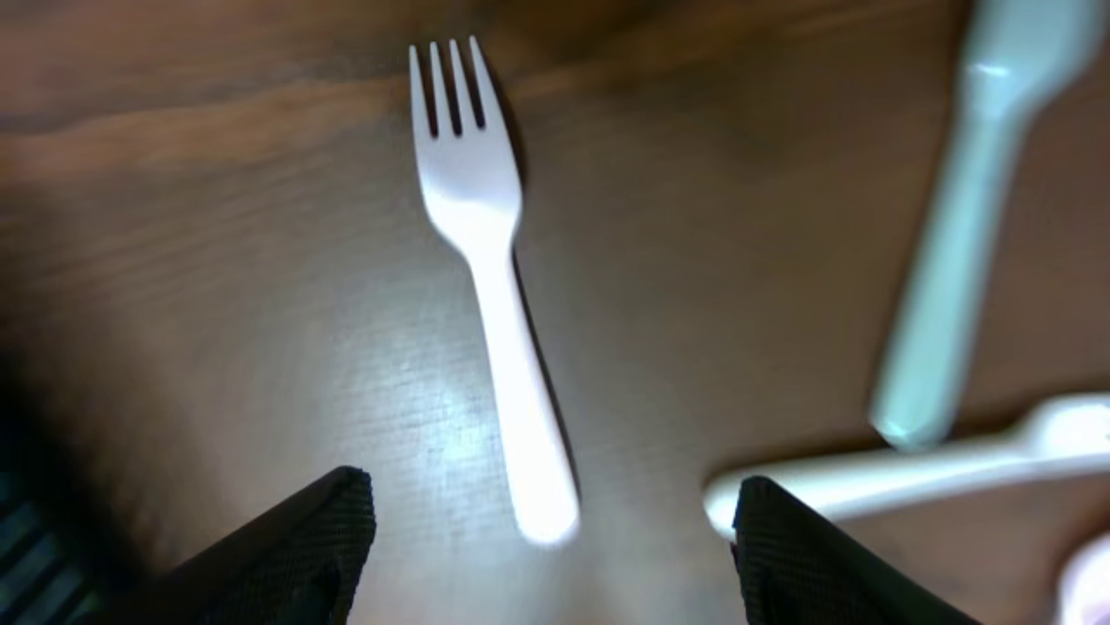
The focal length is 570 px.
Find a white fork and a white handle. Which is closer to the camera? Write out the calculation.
White fork: pixel (463, 162), depth ≈ 15.0 cm
White handle: pixel (538, 467), depth ≈ 18.8 cm
Comparison: 15.0 < 18.8
Closer to the camera: white fork
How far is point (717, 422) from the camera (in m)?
0.186
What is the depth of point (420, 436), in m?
0.184
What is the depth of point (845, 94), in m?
0.151
